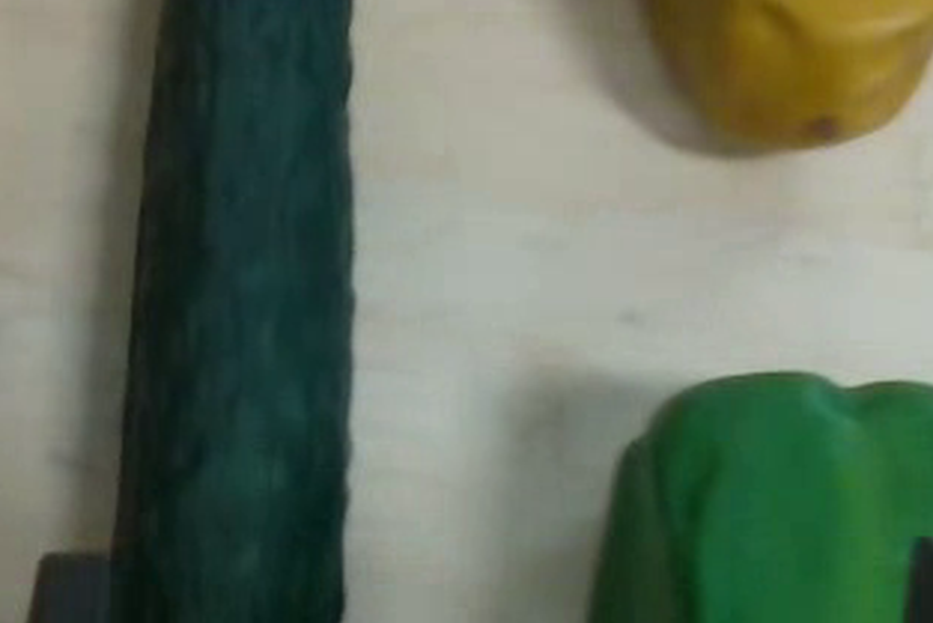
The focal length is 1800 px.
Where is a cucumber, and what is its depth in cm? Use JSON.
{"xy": [236, 365], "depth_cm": 27.1}
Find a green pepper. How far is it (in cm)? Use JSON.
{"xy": [803, 618], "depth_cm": 24.9}
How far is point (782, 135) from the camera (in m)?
0.31
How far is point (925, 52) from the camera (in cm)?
30.0
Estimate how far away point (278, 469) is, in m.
0.27
